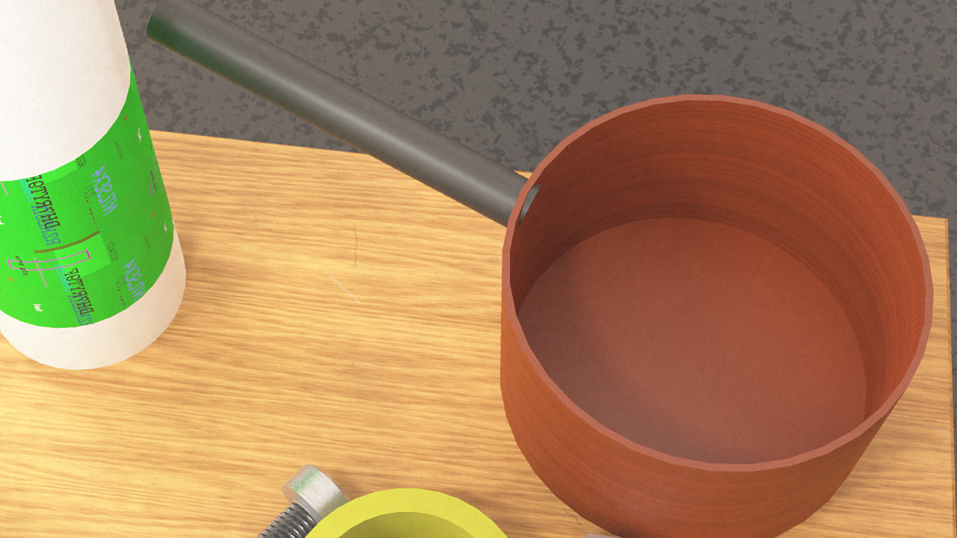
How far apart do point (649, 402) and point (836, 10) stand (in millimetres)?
1122

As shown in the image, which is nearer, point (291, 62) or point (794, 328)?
point (291, 62)

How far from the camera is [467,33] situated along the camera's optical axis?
1.716 metres

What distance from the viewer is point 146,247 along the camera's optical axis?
26.54 inches

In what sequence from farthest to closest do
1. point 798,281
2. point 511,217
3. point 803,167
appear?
point 798,281 > point 803,167 > point 511,217

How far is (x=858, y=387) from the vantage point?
28.38 inches

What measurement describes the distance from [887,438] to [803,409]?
39 mm

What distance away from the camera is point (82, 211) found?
2.030 feet

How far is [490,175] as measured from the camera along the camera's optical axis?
25.99 inches

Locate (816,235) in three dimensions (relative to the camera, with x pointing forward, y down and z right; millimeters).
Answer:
(728, -15, 151)

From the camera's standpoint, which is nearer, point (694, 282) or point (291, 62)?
point (291, 62)

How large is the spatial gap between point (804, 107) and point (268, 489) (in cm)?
110.3

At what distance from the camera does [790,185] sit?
28.16 inches

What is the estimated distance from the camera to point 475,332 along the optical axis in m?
0.734

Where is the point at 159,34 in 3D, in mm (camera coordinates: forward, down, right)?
(667, -96, -130)

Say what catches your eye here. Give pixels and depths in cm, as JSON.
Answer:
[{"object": "pot", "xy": [661, 291], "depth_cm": 74.2}]

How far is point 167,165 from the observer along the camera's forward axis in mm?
774

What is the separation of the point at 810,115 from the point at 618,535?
106.1cm
